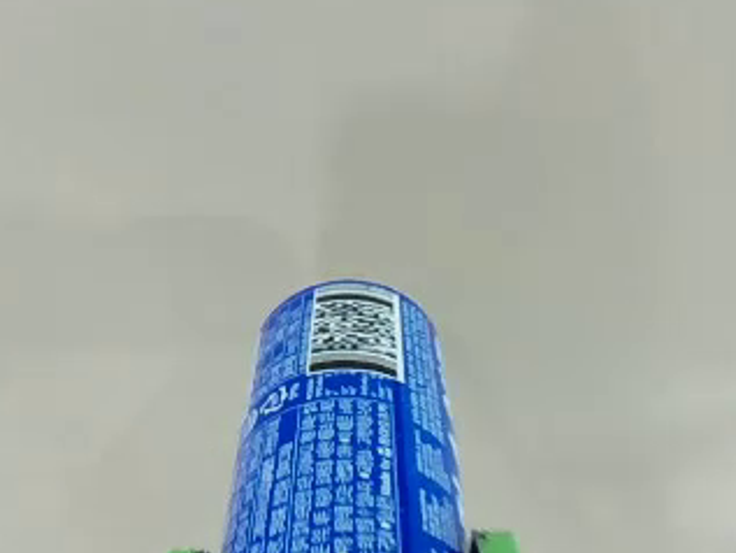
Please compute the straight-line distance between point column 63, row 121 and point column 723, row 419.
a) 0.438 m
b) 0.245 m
b
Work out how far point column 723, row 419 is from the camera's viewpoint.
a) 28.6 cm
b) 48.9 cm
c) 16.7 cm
a
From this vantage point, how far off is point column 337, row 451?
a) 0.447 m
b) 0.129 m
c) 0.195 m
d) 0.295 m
b
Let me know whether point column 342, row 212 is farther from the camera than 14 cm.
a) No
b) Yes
b
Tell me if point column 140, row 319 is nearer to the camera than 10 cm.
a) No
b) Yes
a
